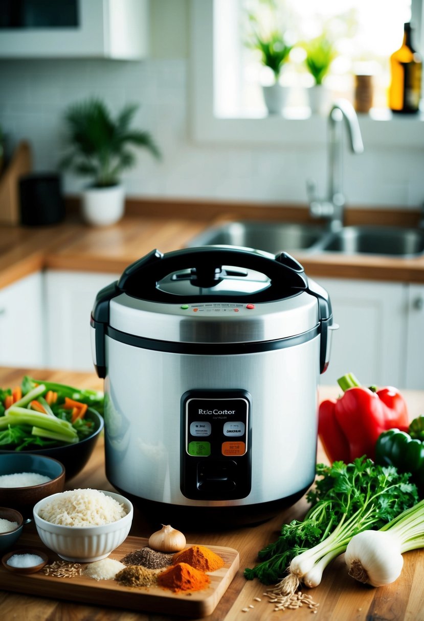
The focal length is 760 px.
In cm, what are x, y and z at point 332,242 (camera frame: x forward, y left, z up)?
(279, -44, 25)

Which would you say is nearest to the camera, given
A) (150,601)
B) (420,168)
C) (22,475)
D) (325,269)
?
(150,601)

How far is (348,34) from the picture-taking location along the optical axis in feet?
9.66

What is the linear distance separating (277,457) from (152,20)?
239 cm

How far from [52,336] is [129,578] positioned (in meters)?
1.84

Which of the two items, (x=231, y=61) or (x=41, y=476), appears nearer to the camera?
(x=41, y=476)

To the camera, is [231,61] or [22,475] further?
[231,61]

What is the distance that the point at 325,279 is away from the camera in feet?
7.89

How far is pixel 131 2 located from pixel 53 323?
1.20 meters

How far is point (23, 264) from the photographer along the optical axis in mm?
2424

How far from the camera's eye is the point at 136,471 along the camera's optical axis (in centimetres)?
100

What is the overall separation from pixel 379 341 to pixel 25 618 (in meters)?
1.74

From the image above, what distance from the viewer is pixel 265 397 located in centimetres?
95

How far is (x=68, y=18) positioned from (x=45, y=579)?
2.26 meters

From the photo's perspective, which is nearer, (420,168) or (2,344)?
(2,344)

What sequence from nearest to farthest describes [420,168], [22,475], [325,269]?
[22,475], [325,269], [420,168]

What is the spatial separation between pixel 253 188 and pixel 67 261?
2.89 ft

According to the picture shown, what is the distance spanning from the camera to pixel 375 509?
3.22 feet

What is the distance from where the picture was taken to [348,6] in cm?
292

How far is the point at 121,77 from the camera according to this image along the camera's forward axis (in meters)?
3.05

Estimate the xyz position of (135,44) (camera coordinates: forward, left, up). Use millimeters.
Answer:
(2854, 286, 993)

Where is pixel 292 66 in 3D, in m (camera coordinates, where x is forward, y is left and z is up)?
(3.02, -0.32, 0.97)

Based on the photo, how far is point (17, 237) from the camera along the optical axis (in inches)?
109
